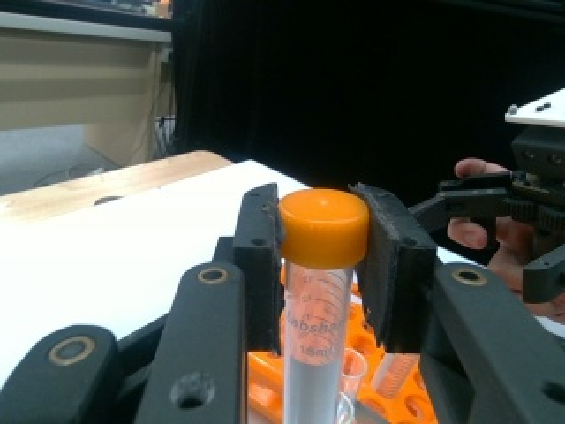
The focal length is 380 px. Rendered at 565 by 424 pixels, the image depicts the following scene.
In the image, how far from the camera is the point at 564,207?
0.823ft

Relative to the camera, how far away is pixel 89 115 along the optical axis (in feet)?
5.443

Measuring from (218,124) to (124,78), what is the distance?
55.1 centimetres

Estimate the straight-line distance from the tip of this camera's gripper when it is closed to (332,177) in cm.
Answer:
119.0

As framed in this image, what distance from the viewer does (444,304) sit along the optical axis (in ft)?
0.225

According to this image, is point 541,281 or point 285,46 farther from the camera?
point 285,46

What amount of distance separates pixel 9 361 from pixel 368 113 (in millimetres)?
1092

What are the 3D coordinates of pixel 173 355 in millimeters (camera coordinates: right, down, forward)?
(-15, 20, 53)

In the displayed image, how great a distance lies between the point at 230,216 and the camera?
0.467 meters

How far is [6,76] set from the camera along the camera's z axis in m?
1.340

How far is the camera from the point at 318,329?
0.320 ft

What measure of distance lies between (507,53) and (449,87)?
0.478 feet

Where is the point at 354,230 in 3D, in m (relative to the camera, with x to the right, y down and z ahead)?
(0.016, 0.004, 0.089)

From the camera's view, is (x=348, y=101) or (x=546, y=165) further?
(x=348, y=101)

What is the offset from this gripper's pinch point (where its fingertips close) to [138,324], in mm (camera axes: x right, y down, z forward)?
(-119, 84, 181)

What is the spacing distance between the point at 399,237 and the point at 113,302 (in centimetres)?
28.7

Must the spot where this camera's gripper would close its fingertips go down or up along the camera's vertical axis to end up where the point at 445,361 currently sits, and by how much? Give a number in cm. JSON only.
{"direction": "down", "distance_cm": 2.6}

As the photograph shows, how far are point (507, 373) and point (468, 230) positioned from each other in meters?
0.269

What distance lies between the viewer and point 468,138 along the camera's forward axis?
1011 mm

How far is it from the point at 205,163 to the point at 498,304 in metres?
0.613

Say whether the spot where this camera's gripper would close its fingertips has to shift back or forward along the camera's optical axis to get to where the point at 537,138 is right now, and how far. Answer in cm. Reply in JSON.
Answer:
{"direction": "forward", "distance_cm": 14.0}

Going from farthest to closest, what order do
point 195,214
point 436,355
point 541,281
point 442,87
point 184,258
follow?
point 442,87, point 195,214, point 184,258, point 541,281, point 436,355

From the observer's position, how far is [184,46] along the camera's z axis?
1.392 m

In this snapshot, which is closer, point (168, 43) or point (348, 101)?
point (348, 101)

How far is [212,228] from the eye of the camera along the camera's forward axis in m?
0.435

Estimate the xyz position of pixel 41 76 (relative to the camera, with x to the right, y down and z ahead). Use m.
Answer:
(-0.916, -0.513, 1.430)

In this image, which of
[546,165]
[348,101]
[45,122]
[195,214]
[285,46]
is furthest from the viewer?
[45,122]
